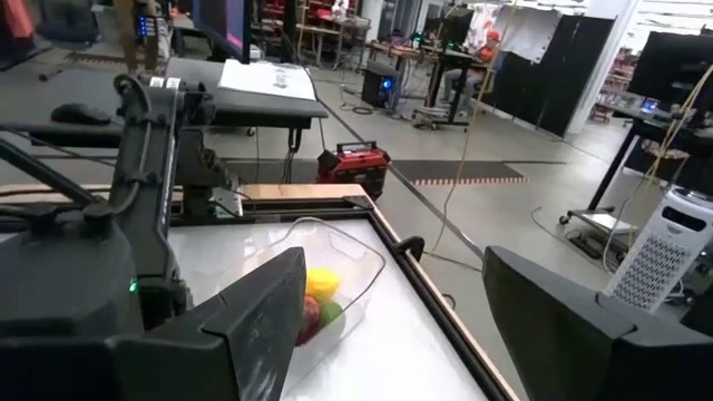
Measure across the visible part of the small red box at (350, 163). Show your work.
Physical size ≈ 52.6 cm
Edges: (321, 154), (385, 174)
Size in pixels = √((385 - 321)² + (174 - 154)²) = 67 px
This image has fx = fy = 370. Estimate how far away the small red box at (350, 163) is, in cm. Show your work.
Depth = focal length × physical size / size in pixels = 370 × 52.6 / 67 = 290.5 cm
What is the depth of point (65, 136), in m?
0.86
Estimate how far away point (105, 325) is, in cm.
15.0
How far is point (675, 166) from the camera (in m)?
2.77
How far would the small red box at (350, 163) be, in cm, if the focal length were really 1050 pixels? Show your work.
Depth = focal length × physical size / size in pixels = 1050 × 52.6 / 67 = 824.3 cm
